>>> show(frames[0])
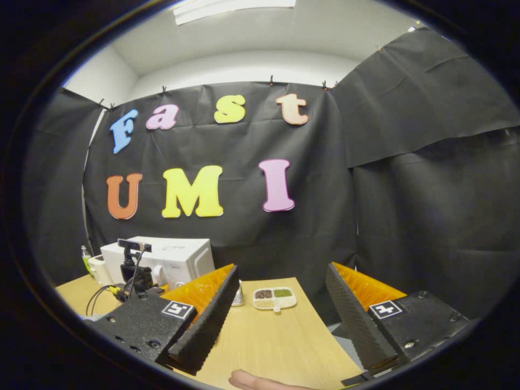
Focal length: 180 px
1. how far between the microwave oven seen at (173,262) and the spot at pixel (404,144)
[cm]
101.6
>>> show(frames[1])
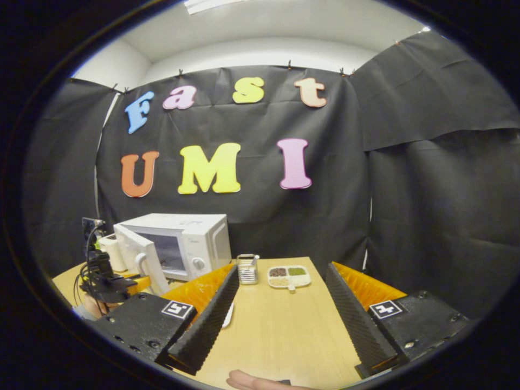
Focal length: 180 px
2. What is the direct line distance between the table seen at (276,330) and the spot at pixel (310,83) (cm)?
138.8
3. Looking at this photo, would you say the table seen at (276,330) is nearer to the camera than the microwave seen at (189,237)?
Yes.
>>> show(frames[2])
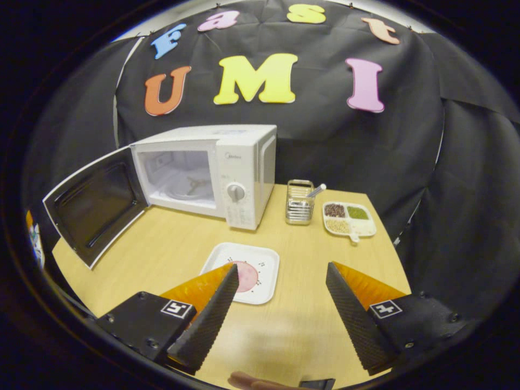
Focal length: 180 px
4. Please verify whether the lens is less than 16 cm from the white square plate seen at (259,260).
No.
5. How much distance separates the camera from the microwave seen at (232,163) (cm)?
34.7
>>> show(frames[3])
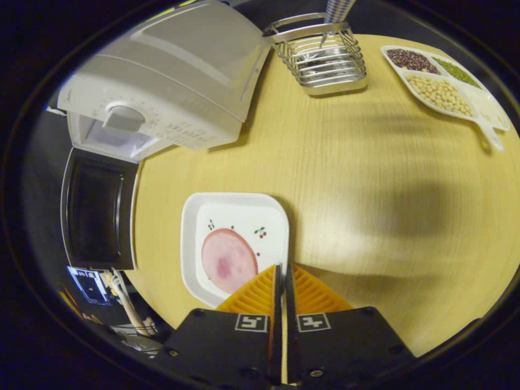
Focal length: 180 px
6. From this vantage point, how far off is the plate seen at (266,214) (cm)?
15.8
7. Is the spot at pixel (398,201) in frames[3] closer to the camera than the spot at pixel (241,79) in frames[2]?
Yes.
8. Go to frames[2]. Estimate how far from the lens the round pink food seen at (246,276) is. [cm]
30.1
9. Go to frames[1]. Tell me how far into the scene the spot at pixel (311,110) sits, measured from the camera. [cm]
91.6
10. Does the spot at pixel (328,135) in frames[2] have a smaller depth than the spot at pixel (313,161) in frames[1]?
Yes.
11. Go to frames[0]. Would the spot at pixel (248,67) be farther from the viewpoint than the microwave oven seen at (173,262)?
Yes.
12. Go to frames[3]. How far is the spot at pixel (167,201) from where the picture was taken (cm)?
27.8
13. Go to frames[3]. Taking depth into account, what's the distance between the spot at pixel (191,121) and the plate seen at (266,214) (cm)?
11.8
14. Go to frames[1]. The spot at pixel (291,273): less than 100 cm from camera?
Yes.
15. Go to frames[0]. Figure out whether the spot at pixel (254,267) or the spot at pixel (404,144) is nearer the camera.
spot at pixel (404,144)
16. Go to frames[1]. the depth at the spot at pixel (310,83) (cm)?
90.4
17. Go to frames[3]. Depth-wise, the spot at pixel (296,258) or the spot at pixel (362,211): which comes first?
spot at pixel (362,211)
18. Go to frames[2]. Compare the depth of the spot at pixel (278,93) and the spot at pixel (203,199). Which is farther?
spot at pixel (278,93)
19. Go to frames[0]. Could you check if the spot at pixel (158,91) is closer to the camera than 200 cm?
Yes.
